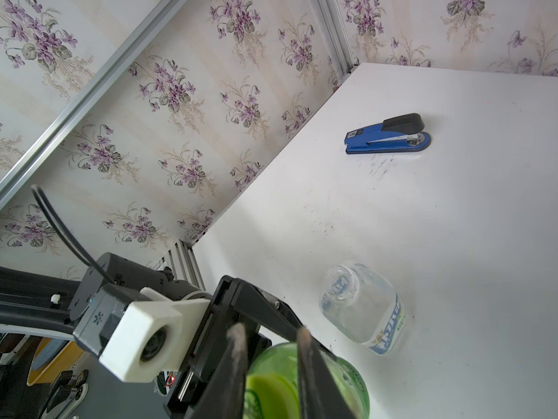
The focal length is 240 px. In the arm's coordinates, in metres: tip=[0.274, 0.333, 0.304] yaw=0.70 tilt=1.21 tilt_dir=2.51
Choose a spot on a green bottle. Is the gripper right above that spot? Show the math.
Green bottle: pixel (270, 396)
Spot straight below the gripper: (398, 390)
Error right in the picture ≈ -0.004 m
Error up in the picture ≈ -0.017 m
Picture right, in the arm's axes = (cos(yaw), sin(yaw)) = (cos(0.70), sin(0.70)) = (0.765, 0.644)
Picture up, in the arm's axes = (-sin(yaw), cos(yaw)) = (-0.644, 0.765)
Move = error right × picture right + error up × picture up = -0.004 × (0.765, 0.644) + (-0.017) × (-0.644, 0.765) = (0.008, -0.016) m
New position = tip + move = (0.274, 0.333) + (0.008, -0.016) = (0.282, 0.317) m
Distance to move = √(0.008² + (-0.016)²) = 0.018 m
Lined up (within 0.02 m)? 0.018 < 0.02, so yes
